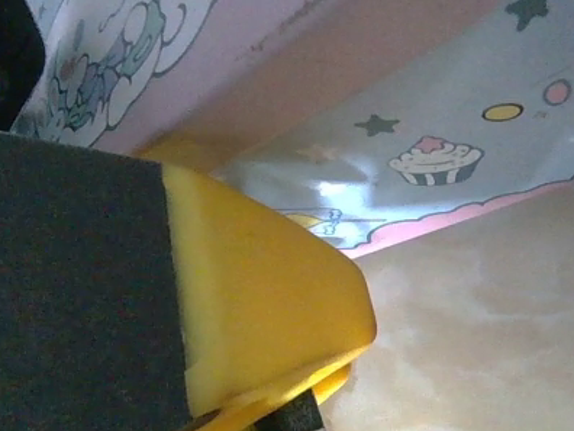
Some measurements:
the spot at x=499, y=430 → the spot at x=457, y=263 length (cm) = 4.1
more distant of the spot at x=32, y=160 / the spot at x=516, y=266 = spot at x=516, y=266
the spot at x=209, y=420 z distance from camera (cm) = 7.3
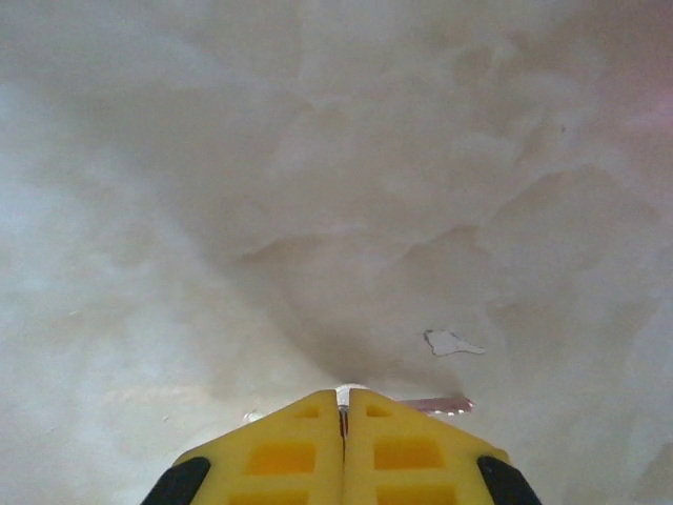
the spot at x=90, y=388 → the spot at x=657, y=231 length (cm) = 15.0
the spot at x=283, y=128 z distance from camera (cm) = 9.4
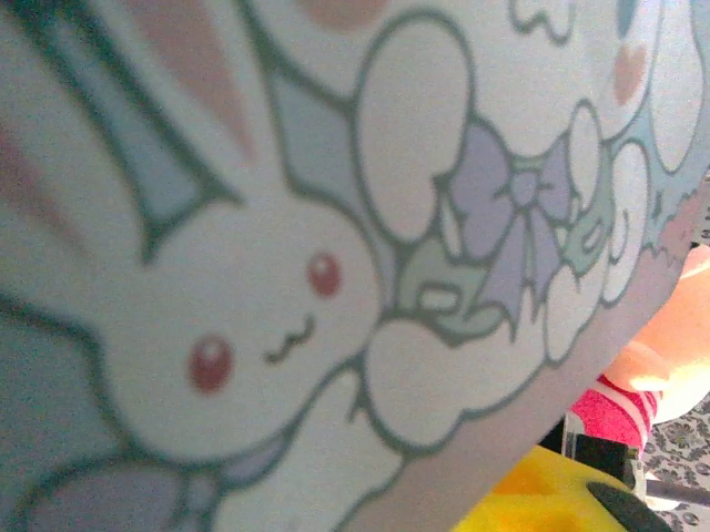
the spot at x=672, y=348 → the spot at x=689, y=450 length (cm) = 43.0
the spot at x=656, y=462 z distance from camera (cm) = 54.8
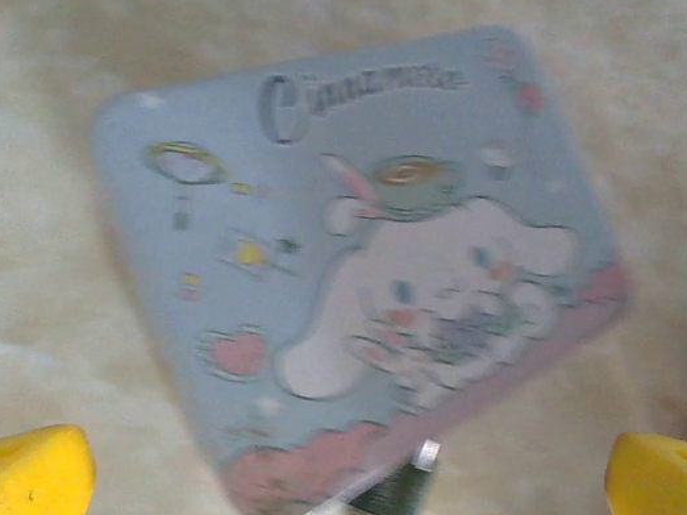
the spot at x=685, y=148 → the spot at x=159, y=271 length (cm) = 38.0
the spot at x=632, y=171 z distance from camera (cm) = 33.8
